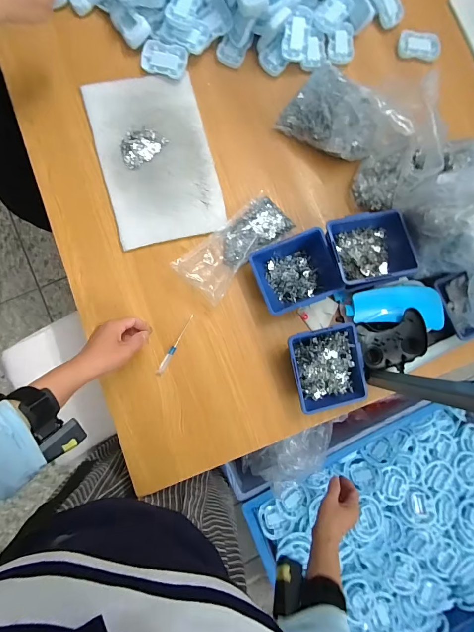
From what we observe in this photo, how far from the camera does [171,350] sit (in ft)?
1.822

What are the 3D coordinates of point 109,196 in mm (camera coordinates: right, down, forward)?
(-237, -222, 576)

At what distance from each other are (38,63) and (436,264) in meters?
0.833

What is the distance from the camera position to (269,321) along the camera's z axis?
58.2 cm

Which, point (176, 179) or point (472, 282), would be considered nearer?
point (472, 282)

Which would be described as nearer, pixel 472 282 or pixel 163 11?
pixel 472 282

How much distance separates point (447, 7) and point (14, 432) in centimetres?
115.2

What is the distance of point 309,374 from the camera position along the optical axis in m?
0.532

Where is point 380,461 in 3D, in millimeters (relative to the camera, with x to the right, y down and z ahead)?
(413, 419, 890)

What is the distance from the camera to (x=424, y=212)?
501 mm

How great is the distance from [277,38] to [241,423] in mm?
747

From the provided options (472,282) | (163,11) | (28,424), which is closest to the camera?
(28,424)

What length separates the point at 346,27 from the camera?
643mm

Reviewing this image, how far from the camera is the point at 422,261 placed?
0.554m

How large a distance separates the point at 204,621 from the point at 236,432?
0.339 m

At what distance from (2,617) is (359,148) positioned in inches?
29.52

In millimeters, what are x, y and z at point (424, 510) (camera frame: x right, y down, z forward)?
(511, 531, 845)

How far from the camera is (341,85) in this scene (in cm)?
57.2

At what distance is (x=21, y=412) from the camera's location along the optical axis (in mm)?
335

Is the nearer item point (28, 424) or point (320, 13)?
point (28, 424)

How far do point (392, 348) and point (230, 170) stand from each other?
17.95 inches

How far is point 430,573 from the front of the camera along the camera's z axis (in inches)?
33.51

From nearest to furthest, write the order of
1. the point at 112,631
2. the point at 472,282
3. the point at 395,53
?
the point at 112,631 < the point at 472,282 < the point at 395,53
